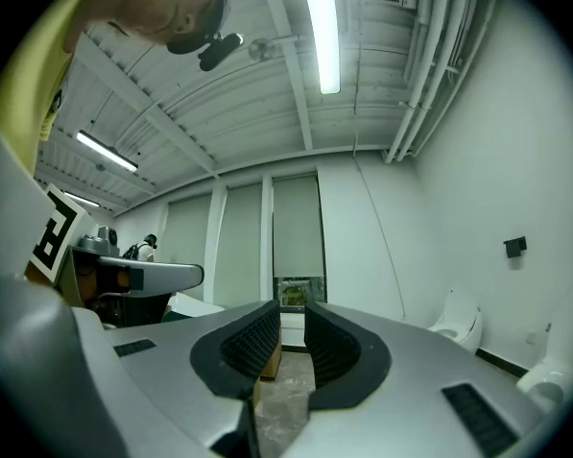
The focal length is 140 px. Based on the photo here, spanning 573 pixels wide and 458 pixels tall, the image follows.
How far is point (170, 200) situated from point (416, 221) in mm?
4430

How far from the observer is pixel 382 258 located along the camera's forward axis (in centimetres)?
150.4

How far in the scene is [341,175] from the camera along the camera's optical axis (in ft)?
6.285

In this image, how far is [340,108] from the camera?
1.393 metres

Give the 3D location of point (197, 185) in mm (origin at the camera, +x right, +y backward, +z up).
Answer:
(-1722, -2516, 834)

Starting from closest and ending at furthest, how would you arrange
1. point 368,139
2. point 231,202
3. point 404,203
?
1. point 404,203
2. point 368,139
3. point 231,202

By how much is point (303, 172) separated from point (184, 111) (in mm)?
1851

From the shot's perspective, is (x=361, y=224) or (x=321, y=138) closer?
(x=361, y=224)

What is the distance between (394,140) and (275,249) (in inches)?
84.95

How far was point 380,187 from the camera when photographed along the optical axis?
171.8 cm

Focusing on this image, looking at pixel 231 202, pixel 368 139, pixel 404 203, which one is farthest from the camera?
pixel 231 202

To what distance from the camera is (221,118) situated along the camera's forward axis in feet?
4.912

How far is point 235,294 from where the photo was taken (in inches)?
75.52

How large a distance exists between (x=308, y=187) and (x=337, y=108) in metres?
1.145

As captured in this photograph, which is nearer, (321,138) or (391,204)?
(391,204)

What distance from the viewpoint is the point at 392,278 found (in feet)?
4.638

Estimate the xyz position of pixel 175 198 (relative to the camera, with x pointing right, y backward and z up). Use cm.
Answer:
(-239.0, -267.7, 66.3)

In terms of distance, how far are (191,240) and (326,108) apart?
2.899 metres

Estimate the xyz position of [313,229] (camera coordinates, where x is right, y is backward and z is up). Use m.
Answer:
(0.372, -1.994, 0.000)

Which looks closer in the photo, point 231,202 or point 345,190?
point 345,190

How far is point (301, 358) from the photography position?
1294 millimetres

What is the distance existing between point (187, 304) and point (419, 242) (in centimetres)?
310.0

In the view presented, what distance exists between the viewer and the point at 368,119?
1.471m
